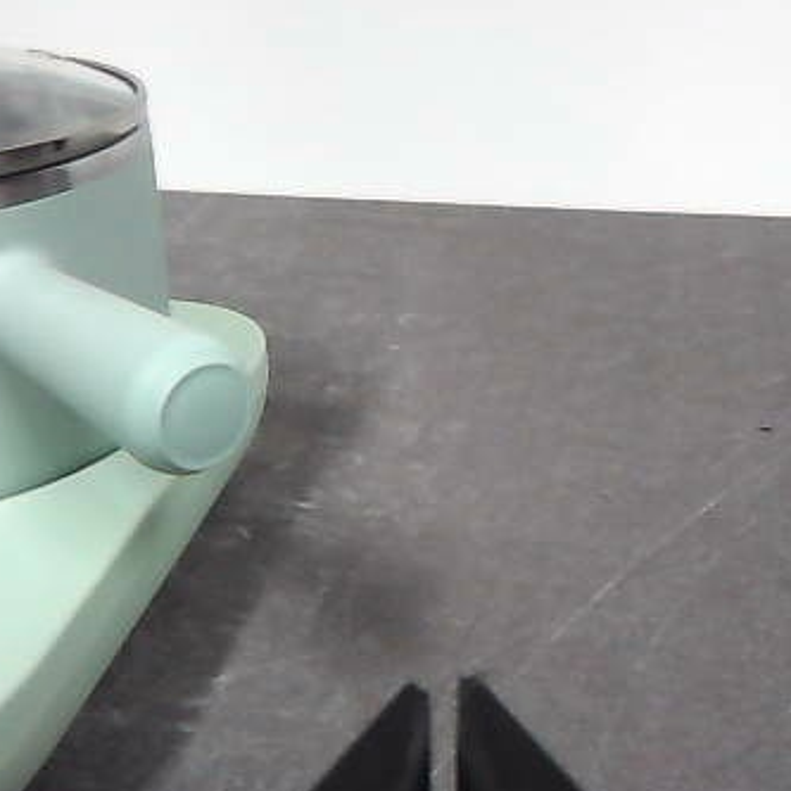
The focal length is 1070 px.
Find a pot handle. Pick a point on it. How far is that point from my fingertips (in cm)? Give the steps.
Where the fingertips would meet: at (445, 719), depth ≈ 12.3 cm
Pot handle: at (110, 357), depth ≈ 23.2 cm
Ahead = object depth - fingertip depth = 23.2 - 12.3 = 10.9 cm
Right of the fingertips ≈ -7.2 cm
Down from the fingertips ≈ -5.2 cm
Straight-line distance = √(ahead² + right² + down²) = √(10.9² + (-7.2)² + (-5.2)²) = 14.1 cm
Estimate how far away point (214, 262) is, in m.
0.62
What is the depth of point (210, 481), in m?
0.34
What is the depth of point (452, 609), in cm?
34.6
